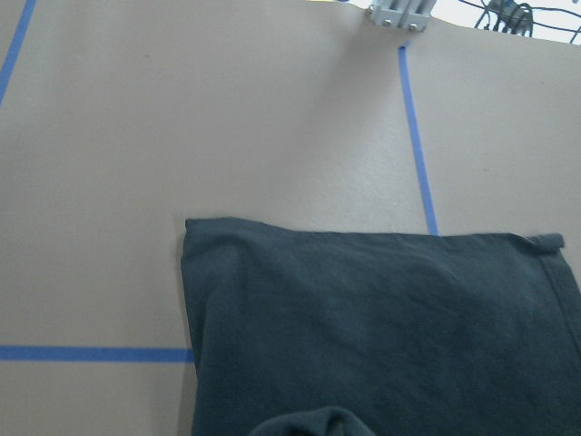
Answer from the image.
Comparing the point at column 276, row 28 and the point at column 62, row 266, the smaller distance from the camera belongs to the point at column 62, row 266.
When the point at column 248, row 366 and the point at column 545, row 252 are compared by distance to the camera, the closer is the point at column 248, row 366.
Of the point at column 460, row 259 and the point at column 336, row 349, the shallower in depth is the point at column 336, row 349.
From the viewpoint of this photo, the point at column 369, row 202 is 15.7 in away.
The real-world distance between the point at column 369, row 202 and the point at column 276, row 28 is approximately 9.0 in.
